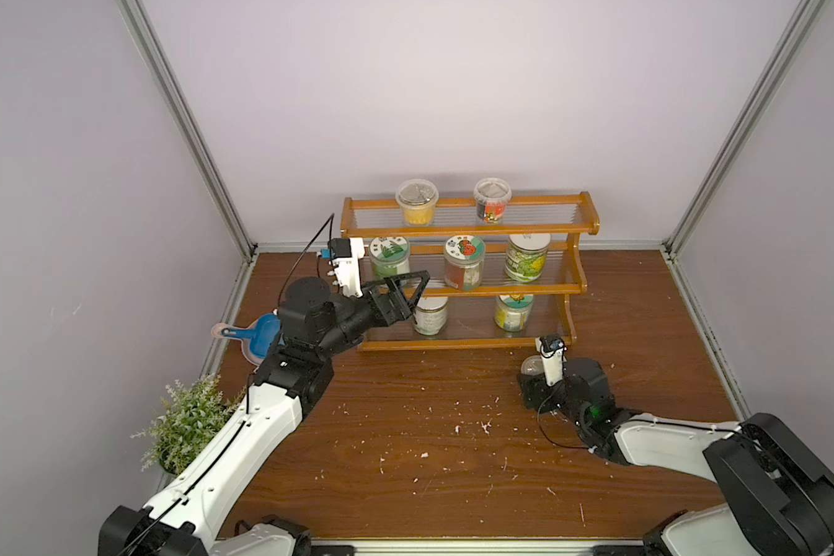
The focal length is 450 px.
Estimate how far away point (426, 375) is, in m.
0.994
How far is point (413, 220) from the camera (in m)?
0.858
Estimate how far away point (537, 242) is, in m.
0.891
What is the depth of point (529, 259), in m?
0.901
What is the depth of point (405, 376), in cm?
98.8
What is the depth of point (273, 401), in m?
0.535
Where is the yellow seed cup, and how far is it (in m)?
(417, 197), 0.837 m
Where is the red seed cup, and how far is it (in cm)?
(492, 194), 84.1 cm
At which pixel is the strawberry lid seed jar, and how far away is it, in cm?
(464, 253), 88.8 cm
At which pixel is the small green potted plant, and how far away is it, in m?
(187, 406), 0.757 m
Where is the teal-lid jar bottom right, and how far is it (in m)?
(512, 313), 0.994 m
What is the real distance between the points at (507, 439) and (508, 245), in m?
0.388
